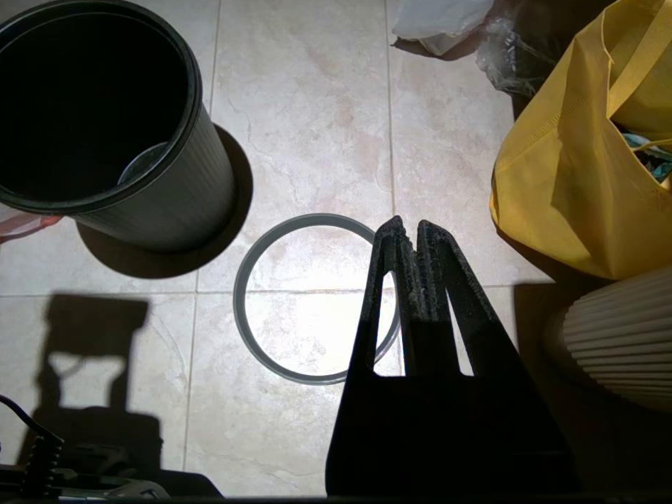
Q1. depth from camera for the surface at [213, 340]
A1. The depth is 69.2 centimeters.

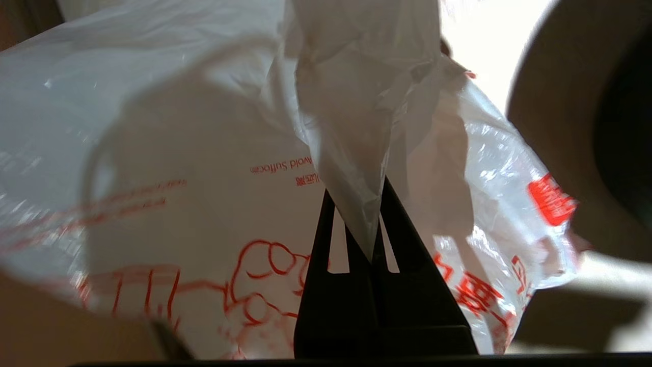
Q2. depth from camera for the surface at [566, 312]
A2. The depth is 32.6 centimeters.

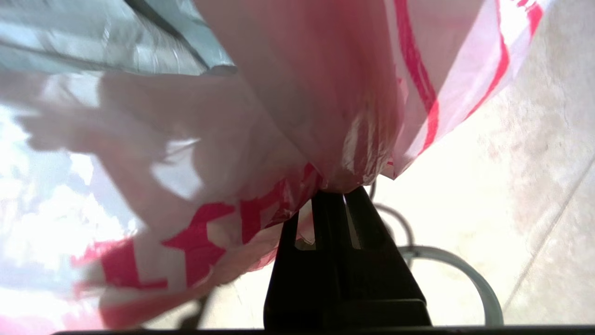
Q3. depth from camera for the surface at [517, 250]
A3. The depth is 40.7 centimeters.

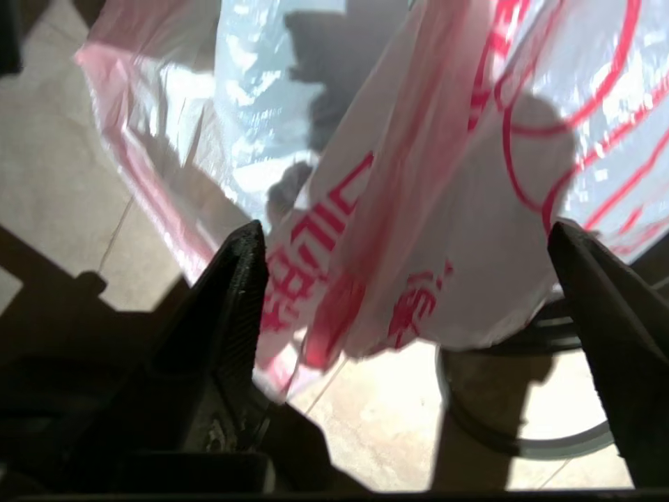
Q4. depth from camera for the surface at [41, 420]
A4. The depth is 37.6 centimeters.

